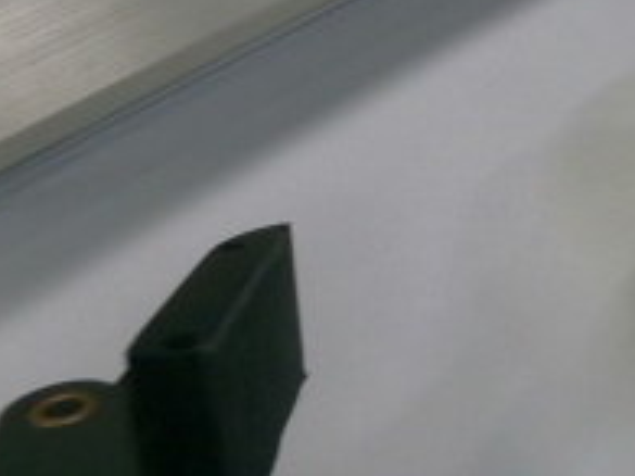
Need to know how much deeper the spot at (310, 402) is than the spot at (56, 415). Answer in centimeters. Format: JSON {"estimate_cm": 9.7}
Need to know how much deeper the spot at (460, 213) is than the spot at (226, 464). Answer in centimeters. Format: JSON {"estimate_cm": 13.1}
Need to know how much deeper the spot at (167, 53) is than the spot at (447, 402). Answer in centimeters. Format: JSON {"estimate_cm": 7.1}
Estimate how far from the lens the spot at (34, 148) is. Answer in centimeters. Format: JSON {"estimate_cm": 22.8}
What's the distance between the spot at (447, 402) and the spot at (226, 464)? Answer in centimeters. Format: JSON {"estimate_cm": 10.3}
